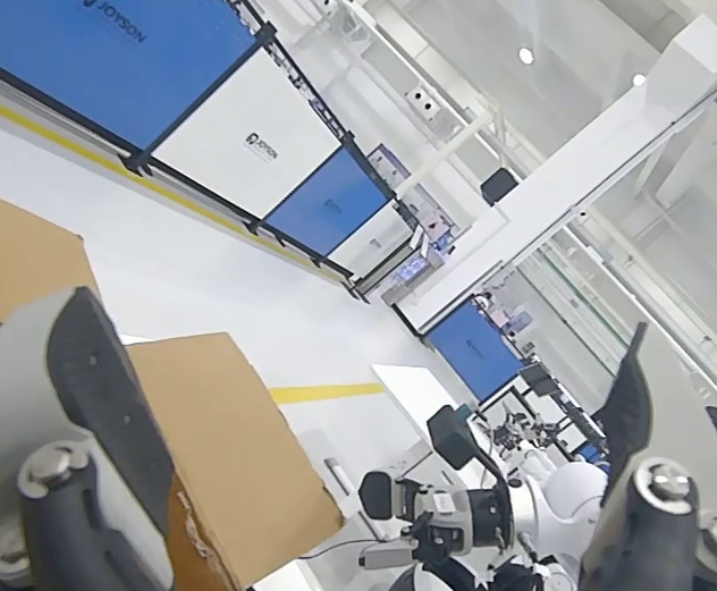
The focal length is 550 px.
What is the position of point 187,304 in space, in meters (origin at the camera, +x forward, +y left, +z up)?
(2.642, 0.826, -0.044)

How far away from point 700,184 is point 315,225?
5133 millimetres

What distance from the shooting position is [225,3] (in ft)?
9.229

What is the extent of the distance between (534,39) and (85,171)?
20.921 feet

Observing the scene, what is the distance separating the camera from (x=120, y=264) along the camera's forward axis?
2353 millimetres

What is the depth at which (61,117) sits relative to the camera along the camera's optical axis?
2.737m

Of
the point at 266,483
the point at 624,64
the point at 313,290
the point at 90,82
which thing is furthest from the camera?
the point at 624,64

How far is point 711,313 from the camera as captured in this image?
7433 mm

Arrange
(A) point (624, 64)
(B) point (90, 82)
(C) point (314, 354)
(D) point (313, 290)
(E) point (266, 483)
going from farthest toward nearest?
(A) point (624, 64)
(D) point (313, 290)
(C) point (314, 354)
(B) point (90, 82)
(E) point (266, 483)

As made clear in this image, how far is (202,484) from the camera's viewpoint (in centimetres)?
44.4

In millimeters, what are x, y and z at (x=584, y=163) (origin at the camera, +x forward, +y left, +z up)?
(5894, -2485, 1445)

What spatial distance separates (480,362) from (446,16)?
4.866 meters

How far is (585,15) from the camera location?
6410 millimetres

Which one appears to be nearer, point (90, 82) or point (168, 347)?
point (168, 347)

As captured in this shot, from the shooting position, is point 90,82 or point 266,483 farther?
point 90,82

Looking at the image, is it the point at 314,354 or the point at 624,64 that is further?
the point at 624,64

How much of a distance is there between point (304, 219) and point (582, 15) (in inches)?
175.58

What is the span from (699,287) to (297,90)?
664.1cm

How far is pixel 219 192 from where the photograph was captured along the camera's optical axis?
3937 millimetres

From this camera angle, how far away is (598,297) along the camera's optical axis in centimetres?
770.5

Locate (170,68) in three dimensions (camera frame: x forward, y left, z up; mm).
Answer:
(2909, 1007, 1219)

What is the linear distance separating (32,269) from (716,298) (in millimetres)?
8793

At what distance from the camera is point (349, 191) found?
16.469 ft
